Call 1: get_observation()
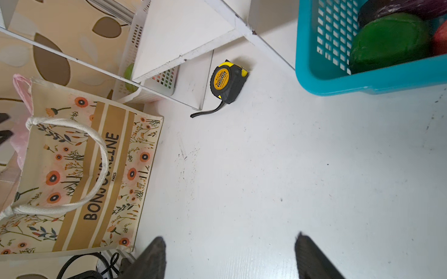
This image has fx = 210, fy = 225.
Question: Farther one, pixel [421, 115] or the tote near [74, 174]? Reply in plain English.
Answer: Of pixel [421, 115] and the tote near [74, 174], the more distant from the viewpoint is the tote near [74, 174].

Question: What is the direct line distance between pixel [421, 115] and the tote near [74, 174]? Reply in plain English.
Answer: The direct distance between pixel [421, 115] and the tote near [74, 174] works out to 25.3 in.

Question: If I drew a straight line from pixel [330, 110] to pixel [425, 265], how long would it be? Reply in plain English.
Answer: A string stretched from pixel [330, 110] to pixel [425, 265] would measure 6.7 in.

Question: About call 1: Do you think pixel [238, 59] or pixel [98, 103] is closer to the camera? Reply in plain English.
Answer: Of pixel [238, 59] and pixel [98, 103], the one in front from the camera's view is pixel [238, 59].

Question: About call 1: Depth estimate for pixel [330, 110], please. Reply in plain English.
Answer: The z-distance from the camera to pixel [330, 110] is 10.4 in.

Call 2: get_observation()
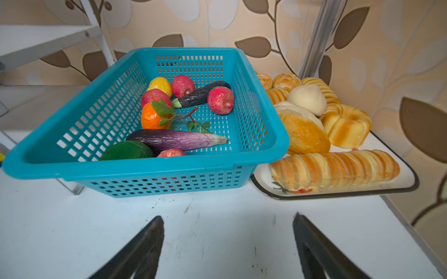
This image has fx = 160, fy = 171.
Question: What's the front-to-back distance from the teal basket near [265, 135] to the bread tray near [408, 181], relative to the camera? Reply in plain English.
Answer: From the camera, the bread tray near [408, 181] is more distant than the teal basket near [265, 135] by 1.9 in.

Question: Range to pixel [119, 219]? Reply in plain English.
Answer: From where the picture was taken, pixel [119, 219] is about 7.9 in away.

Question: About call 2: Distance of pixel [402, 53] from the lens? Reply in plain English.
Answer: From where the picture was taken, pixel [402, 53] is about 10.5 in away.

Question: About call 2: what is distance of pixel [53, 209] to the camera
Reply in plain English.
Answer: Pixel [53, 209] has a depth from the camera of 8.1 in.

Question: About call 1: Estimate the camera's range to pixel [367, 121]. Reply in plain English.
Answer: The range from the camera to pixel [367, 121] is 9.1 in.

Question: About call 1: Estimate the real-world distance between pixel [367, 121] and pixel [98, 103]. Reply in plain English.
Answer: Between pixel [367, 121] and pixel [98, 103], the distance is 22.7 in.

